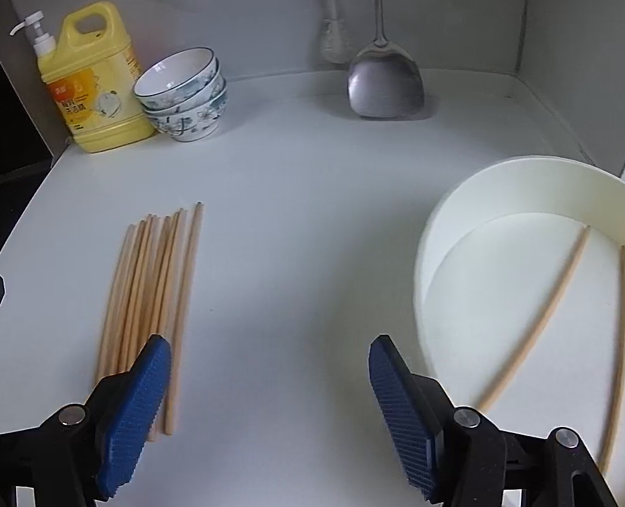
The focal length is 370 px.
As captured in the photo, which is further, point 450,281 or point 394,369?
point 450,281

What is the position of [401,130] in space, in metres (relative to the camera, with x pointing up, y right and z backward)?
(0.153, 0.114, -0.435)

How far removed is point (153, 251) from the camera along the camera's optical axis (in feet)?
1.131

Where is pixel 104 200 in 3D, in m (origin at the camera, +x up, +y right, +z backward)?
(0.068, -0.261, -0.408)

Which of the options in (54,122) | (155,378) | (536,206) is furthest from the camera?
(54,122)

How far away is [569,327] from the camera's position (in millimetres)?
226

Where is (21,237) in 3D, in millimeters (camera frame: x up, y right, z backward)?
(24, -394, -387)

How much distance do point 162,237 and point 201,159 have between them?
133 mm

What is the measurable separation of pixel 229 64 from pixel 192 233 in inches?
11.13

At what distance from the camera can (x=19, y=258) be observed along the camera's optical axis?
1.187ft

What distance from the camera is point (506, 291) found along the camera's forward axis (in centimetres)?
25.3

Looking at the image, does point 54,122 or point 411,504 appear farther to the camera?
point 54,122

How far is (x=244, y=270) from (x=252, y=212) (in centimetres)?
7.2

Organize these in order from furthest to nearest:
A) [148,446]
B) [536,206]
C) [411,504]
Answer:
[536,206]
[148,446]
[411,504]

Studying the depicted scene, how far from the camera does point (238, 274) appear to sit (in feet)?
1.044

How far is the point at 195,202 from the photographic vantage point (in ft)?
1.262

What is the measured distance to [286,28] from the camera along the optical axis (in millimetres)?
433

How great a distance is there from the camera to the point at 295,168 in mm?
404

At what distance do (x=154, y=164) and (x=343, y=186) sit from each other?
25.2 centimetres

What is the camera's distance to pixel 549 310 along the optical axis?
23.4 cm

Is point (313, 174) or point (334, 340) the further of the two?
point (313, 174)

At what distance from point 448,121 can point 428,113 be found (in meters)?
0.031

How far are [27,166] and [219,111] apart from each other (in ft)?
1.261
